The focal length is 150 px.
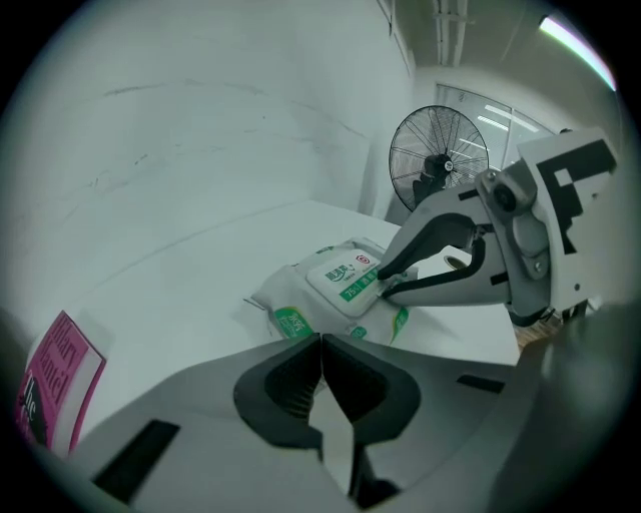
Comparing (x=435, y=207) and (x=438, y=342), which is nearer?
(x=435, y=207)

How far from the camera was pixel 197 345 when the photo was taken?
0.12 metres

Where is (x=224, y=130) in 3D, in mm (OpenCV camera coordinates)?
(-208, -276, 238)

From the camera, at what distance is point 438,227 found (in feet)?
0.31

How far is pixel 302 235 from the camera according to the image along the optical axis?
332 mm

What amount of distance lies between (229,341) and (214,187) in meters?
0.32

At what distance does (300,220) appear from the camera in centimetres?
39.4

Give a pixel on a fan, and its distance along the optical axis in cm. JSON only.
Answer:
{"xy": [438, 160], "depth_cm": 77.6}

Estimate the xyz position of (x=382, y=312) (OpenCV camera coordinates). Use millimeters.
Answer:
(51, 45, 116)

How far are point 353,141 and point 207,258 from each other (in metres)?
0.82

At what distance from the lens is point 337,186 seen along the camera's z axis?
2.335 ft

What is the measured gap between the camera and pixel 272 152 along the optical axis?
0.36 m

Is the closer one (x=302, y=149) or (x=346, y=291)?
(x=346, y=291)

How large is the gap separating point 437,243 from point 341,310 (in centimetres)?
10.0

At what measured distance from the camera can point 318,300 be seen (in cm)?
12.4

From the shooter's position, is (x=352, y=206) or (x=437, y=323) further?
(x=352, y=206)

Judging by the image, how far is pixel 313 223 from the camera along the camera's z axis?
1.273ft
